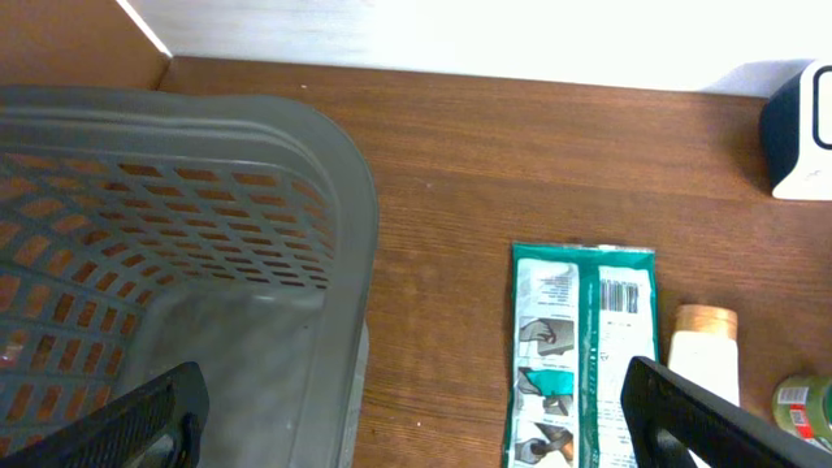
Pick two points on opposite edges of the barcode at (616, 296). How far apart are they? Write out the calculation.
Physical size ≈ 3.5 cm
Edge pixels: (601, 296), (637, 296)
Size in pixels = 637 − 601 = 36 px
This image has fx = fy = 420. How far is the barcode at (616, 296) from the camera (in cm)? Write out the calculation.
Distance = focal length × physical size / size in pixels = 420 × 3.5 / 36 = 40.8 cm
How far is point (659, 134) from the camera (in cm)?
50.8
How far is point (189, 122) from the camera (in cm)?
20.0
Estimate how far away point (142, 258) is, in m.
0.390
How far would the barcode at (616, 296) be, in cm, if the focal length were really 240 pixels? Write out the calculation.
Distance = focal length × physical size / size in pixels = 240 × 3.5 / 36 = 23.3 cm
